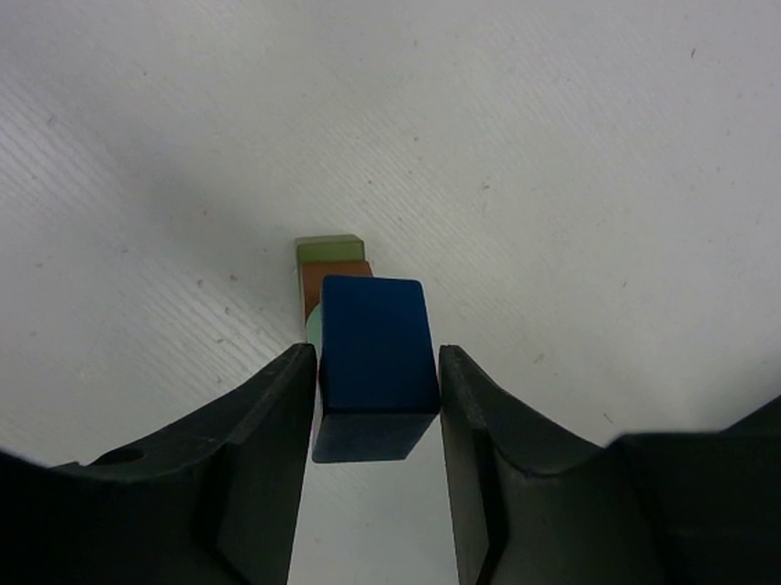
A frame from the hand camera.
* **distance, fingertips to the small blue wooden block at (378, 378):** 0.4 inches.
